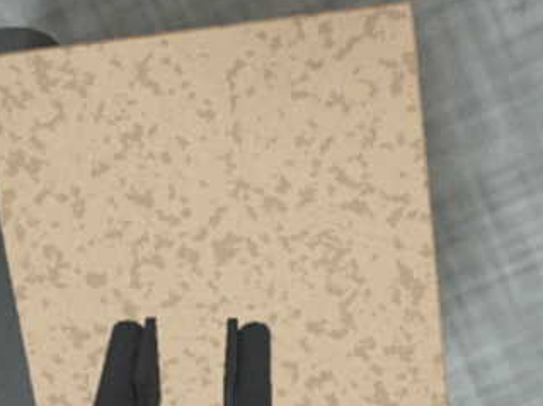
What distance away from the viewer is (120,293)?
19.9 centimetres

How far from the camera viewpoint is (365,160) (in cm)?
19.1

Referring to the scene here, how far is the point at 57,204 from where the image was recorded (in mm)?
196

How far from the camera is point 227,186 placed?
194mm

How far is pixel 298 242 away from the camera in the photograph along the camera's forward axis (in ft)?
0.64

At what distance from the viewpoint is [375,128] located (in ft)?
0.62

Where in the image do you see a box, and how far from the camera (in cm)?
(223,225), 19.5 cm

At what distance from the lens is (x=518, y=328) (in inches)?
9.46

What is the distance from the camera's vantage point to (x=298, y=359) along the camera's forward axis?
0.20 m
